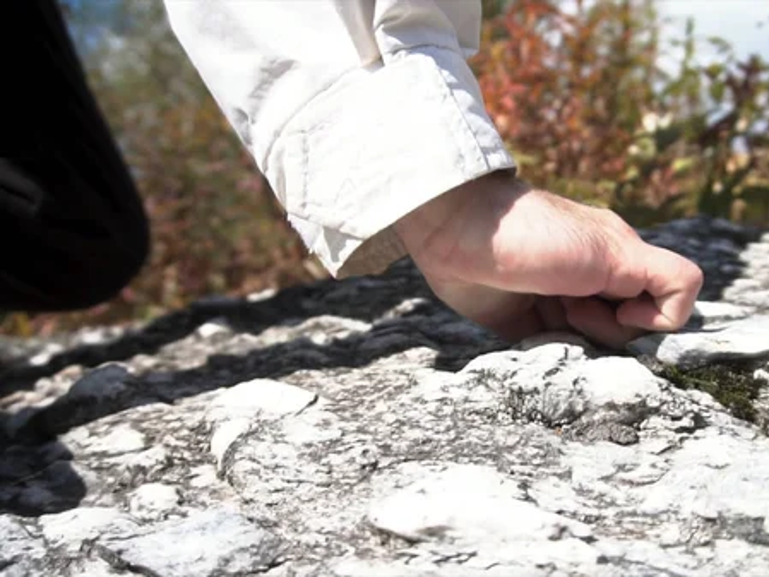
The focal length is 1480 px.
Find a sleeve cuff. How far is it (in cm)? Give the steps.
Position in the image: (381, 154)
Edge pixels: (293, 226), (473, 77)
Span in the image = sqrt((473 - 293)^2 + (226 - 77)^2) = 234 px
Actual span ≈ 11.5 cm
Distance from the camera = focal length * actual span / span in the image = 1480 * 11.5 / 234 = 72.7 cm
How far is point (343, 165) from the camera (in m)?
0.728
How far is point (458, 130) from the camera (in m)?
0.722
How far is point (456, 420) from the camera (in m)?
0.707
